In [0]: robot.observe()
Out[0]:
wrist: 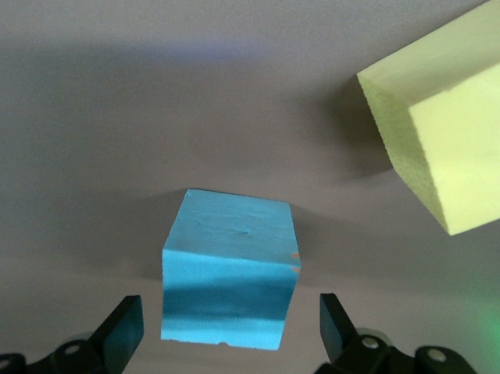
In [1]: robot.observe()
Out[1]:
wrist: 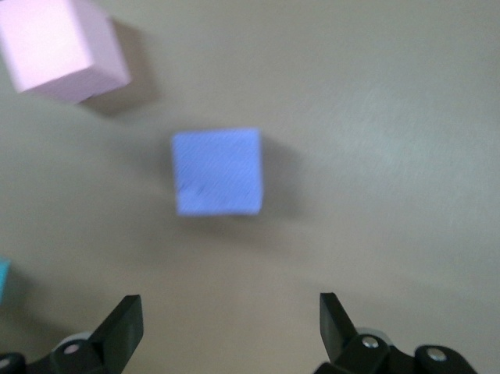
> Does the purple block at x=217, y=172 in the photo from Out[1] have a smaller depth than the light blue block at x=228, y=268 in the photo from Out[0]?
no
